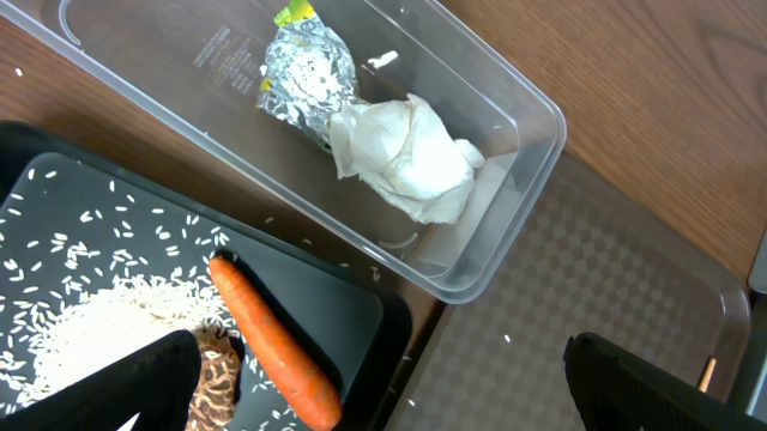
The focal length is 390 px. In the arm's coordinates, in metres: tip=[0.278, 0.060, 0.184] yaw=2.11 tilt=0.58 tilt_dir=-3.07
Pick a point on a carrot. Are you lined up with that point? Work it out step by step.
Carrot: pixel (270, 347)
Where the gripper would land: (308, 275)
Offset right in the image ≈ -0.026 m
Offset up in the image ≈ -0.045 m
Image right, in the arm's axes = (cos(yaw), sin(yaw)) = (cos(2.11), sin(2.11)) = (-0.513, 0.858)
Image up, in the arm's axes = (-sin(yaw), cos(yaw)) = (-0.858, -0.513)
Move = offset right · image right + offset up · image up = -0.026 · (-0.513, 0.858) + (-0.045) · (-0.858, -0.513) = (0.052, 0.001) m
New position = tip + move = (0.278, 0.060) + (0.052, 0.001) = (0.330, 0.061) m
Length of the move = √(0.052² + 0.001²) = 0.052 m
Lined up (within 0.02 m)? 0.052 ≥ 0.02, so no
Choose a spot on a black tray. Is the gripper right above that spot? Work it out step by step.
Black tray: pixel (342, 293)
Where the gripper would land: (308, 275)
Offset right in the image ≈ 0.025 m
Offset up in the image ≈ -0.014 m
Image right, in the arm's axes = (cos(yaw), sin(yaw)) = (cos(2.11), sin(2.11)) = (-0.513, 0.858)
Image up, in the arm's axes = (-sin(yaw), cos(yaw)) = (-0.858, -0.513)
Move = offset right · image right + offset up · image up = 0.025 · (-0.513, 0.858) + (-0.014) · (-0.858, -0.513) = (-0.001, 0.029) m
New position = tip + move = (0.278, 0.060) + (-0.001, 0.029) = (0.277, 0.089) m
Length of the move = √((-0.001)² + 0.029²) = 0.029 m
Lined up (within 0.02 m)? 0.029 ≥ 0.02, so no
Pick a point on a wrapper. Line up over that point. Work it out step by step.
Wrapper: pixel (305, 72)
Where the gripper would land: (308, 275)
Offset right in the image ≈ -0.008 m
Offset up in the image ≈ 0.132 m
Image right, in the arm's axes = (cos(yaw), sin(yaw)) = (cos(2.11), sin(2.11)) = (-0.513, 0.858)
Image up, in the arm's axes = (-sin(yaw), cos(yaw)) = (-0.858, -0.513)
Move = offset right · image right + offset up · image up = -0.008 · (-0.513, 0.858) + 0.132 · (-0.858, -0.513) = (-0.109, -0.075) m
New position = tip + move = (0.278, 0.060) + (-0.109, -0.075) = (0.169, -0.015) m
Length of the move = √((-0.109)² + (-0.075)²) = 0.132 m
Already lined up (within 0.02 m)? 0.132 ≥ 0.02, so no
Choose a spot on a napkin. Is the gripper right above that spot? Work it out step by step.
Napkin: pixel (408, 156)
Where the gripper would land: (308, 275)
Offset right in the image ≈ 0.063 m
Offset up in the image ≈ 0.084 m
Image right, in the arm's axes = (cos(yaw), sin(yaw)) = (cos(2.11), sin(2.11)) = (-0.513, 0.858)
Image up, in the arm's axes = (-sin(yaw), cos(yaw)) = (-0.858, -0.513)
Move = offset right · image right + offset up · image up = 0.063 · (-0.513, 0.858) + 0.084 · (-0.858, -0.513) = (-0.104, 0.011) m
New position = tip + move = (0.278, 0.060) + (-0.104, 0.011) = (0.174, 0.071) m
Length of the move = √((-0.104)² + 0.011²) = 0.105 m
Lined up (within 0.02 m)? 0.105 ≥ 0.02, so no
